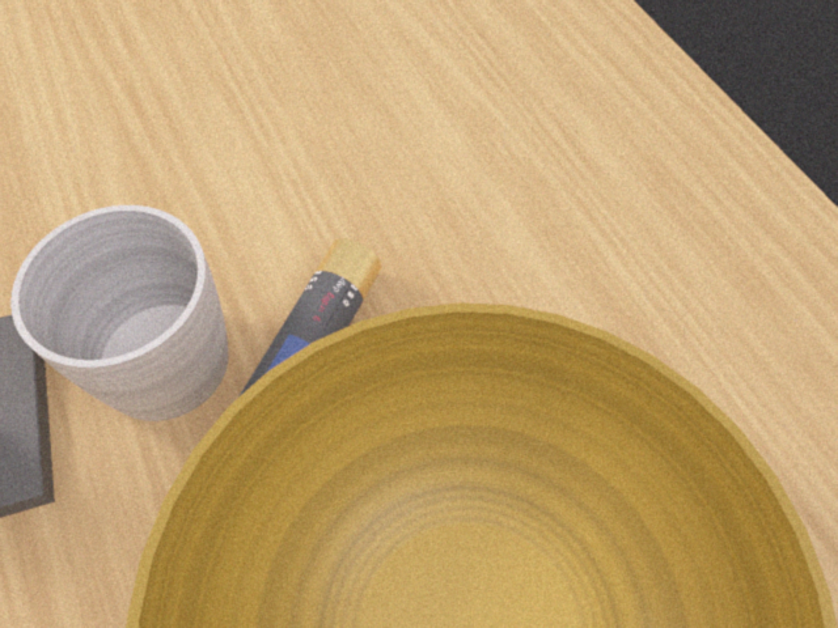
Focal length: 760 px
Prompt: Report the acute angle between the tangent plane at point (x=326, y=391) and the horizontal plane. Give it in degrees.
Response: 68°

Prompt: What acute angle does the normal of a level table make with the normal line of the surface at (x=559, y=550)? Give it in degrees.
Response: 11°

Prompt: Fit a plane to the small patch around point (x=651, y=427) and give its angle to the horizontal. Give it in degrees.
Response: 68°

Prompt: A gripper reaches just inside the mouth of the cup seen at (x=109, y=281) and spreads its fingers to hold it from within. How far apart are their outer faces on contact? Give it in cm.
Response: 5.4 centimetres

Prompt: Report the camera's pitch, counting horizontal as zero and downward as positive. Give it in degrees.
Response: 60°

